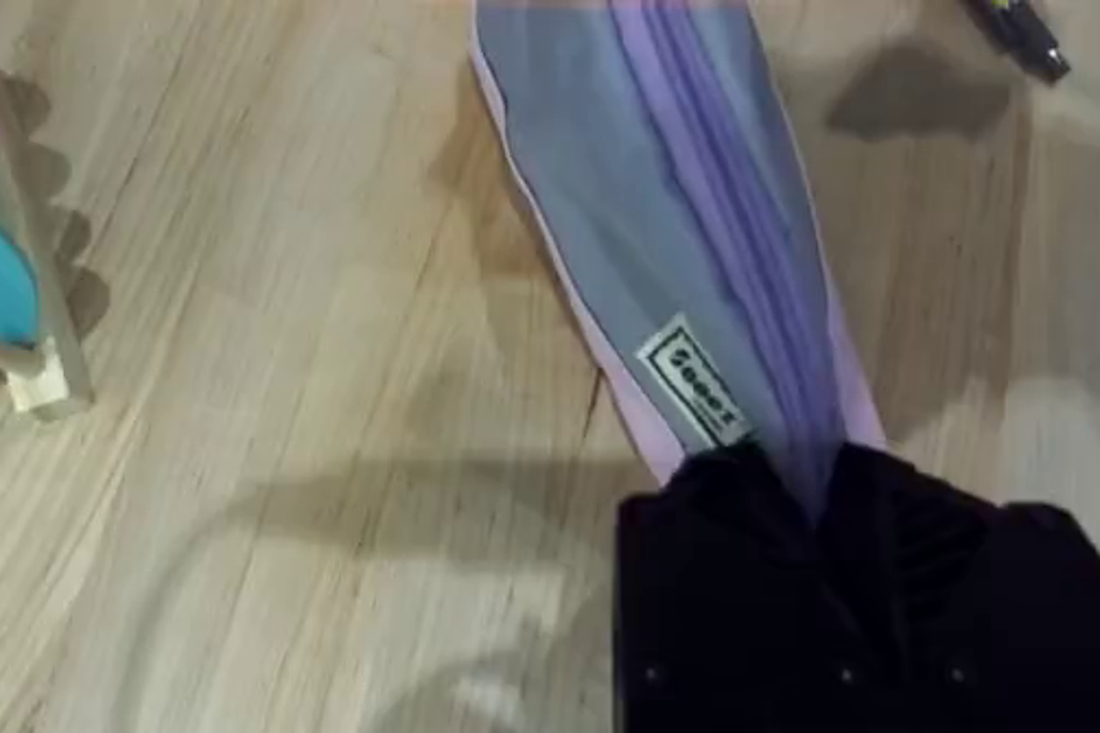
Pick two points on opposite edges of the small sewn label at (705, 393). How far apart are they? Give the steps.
Actual size: about 3.3 cm
Edges: (656, 333), (742, 437)
Size in pixels = sqrt((742 - 656)^2 + (437 - 333)^2) = 135 px
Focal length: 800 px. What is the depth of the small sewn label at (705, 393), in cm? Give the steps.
Distance from the camera = focal length * actual size / size in pixels = 800 * 3.3 / 135 = 19.6 cm
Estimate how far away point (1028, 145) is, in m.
0.293
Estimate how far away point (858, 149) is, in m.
0.288
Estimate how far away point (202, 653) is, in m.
0.237
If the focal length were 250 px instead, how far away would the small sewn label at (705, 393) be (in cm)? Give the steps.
Distance from the camera = focal length * actual size / size in pixels = 250 * 3.3 / 135 = 6.1 cm
